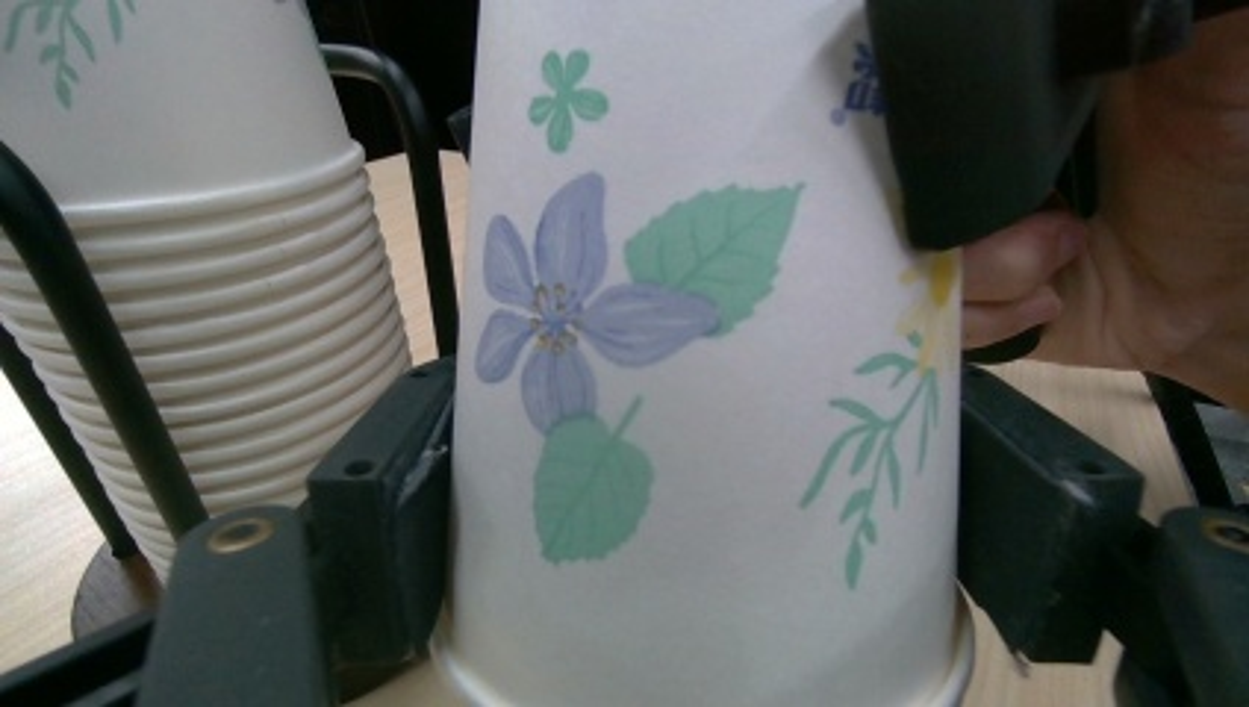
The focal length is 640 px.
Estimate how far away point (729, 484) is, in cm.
5.2
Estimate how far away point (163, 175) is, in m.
0.104
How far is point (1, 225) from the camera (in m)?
0.088
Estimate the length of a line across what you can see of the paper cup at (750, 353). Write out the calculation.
Real size ≈ 4.8 cm
Opposite edges: (461, 353), (955, 353)
Size in pixels = 955 - 461 = 494 px
